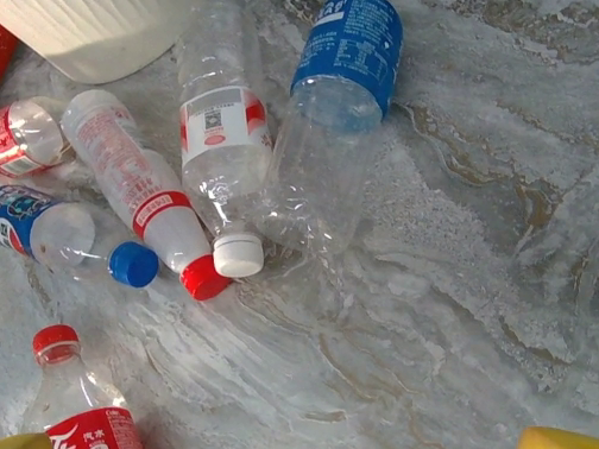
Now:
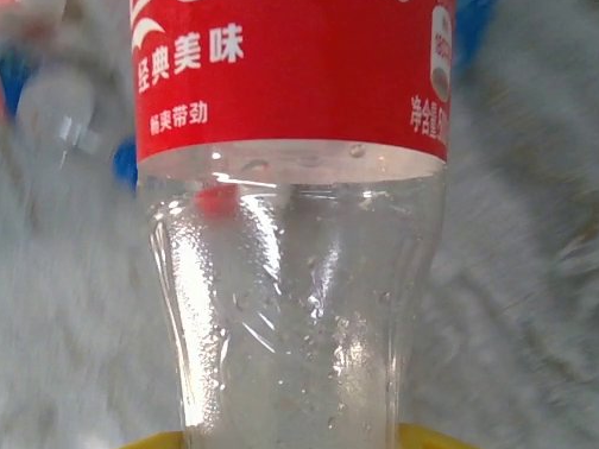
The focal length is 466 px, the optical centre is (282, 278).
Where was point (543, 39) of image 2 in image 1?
[457, 58]
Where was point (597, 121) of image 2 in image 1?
[523, 115]
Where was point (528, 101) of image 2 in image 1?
[456, 115]
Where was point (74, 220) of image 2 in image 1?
[94, 323]
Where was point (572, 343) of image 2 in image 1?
[551, 328]
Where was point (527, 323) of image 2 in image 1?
[503, 319]
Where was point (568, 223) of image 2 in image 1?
[520, 215]
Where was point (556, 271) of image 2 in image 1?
[519, 263]
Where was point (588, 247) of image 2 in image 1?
[544, 232]
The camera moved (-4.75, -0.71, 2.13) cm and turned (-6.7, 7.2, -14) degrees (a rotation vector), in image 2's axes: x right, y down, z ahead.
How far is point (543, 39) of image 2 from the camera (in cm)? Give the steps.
Match in image 1: (457, 58)
Lens distortion: small
Corrected for the turn = (457, 58) rotated by (6.7, -7.2, 14) degrees = (456, 44)
Parallax in x = 456 − 543 = -87 px
Pixels from centre = 456 − 282 = 174 px
Depth = (focal length × move right − pixels from centre × move ahead) ÷ parallax = (466 × (-4.75) − 174 × 2.13) ÷ (-87) = (-2213.5 − 370.62) ÷ (-87) = -2584.12 ÷ (-87) = 29.7 cm
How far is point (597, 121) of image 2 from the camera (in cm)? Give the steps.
Match in image 1: (523, 115)
Lens distortion: small
Corrected for the turn = (523, 115) rotated by (6.7, -7.2, 14) degrees = (499, 120)
Parallax in x = 499 − 597 = -98 px
Pixels from centre = 499 − 282 = 217 px
Depth = (focal length × move right − pixels from centre × move ahead) ÷ parallax = (466 × (-4.75) − 217 × 2.13) ÷ (-98) = (-2213.5 − 462.21) ÷ (-98) = -2675.71 ÷ (-98) = 27.3 cm
